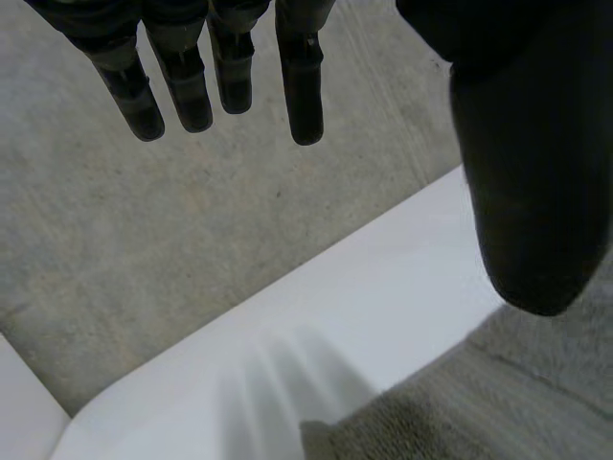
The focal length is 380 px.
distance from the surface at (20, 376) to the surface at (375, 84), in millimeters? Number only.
563

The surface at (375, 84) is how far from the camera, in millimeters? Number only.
534

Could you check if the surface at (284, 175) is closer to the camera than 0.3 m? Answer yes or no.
no

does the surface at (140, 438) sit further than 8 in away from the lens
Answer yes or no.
yes

